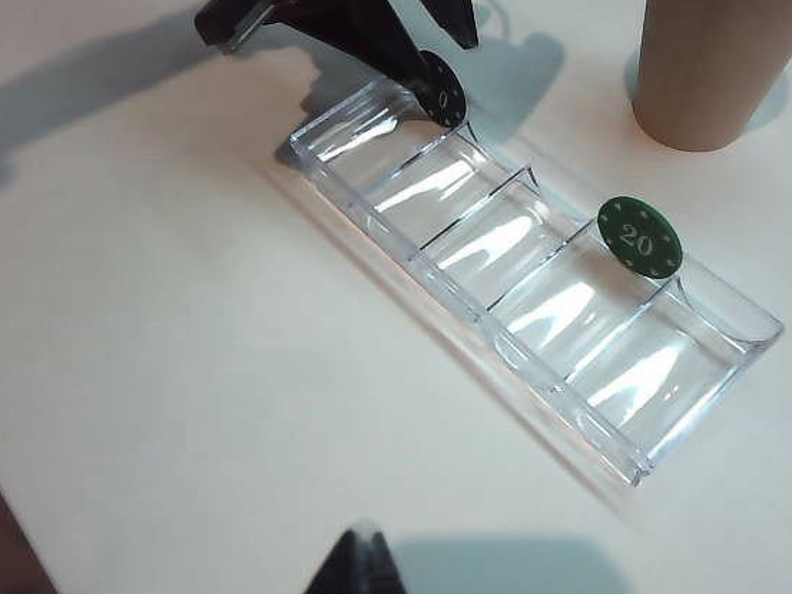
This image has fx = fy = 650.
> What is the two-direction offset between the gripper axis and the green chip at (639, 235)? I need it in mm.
It's 91 mm to the right and 38 mm down.
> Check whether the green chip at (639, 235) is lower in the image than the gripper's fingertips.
No.
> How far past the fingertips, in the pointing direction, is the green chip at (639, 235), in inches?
About 6.6 in along the axis.
